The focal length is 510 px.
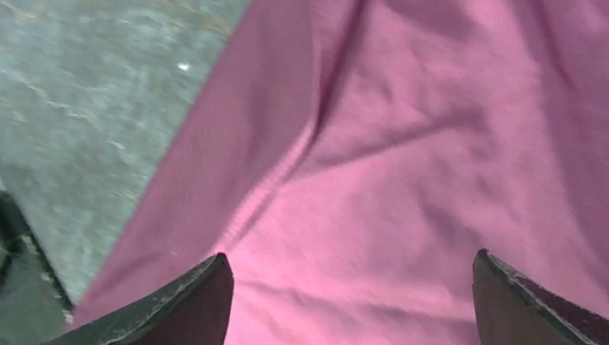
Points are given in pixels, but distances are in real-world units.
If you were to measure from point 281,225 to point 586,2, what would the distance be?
15.2cm

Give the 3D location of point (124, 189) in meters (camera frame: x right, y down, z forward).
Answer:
(-0.103, 0.011, 0.306)

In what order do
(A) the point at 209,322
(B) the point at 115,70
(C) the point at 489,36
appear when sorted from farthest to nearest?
(B) the point at 115,70 → (C) the point at 489,36 → (A) the point at 209,322

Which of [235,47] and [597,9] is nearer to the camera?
[597,9]

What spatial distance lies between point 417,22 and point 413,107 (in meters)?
0.035

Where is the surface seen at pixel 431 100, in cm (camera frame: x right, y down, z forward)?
(5.1, -2.9, 20.1)

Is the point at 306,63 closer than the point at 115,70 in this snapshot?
Yes

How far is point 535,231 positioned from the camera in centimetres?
17.0

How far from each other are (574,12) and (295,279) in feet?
0.505

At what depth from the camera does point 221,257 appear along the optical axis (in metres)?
0.144

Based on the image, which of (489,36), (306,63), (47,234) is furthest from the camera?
(47,234)

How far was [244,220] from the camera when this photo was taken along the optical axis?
0.817ft

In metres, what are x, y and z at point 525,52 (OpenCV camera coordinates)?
(0.081, -0.044, 0.181)

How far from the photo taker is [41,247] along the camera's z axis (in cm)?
35.0

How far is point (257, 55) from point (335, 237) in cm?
10.1

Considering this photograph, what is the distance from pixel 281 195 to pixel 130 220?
0.109m

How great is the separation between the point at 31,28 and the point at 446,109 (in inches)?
12.87

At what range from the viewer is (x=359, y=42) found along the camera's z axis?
224 mm

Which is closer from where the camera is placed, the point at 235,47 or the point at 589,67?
the point at 589,67

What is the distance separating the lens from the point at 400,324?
19.4cm

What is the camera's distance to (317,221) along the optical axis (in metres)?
0.224

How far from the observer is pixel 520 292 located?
4.10 inches

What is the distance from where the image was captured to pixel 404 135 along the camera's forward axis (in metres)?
0.205
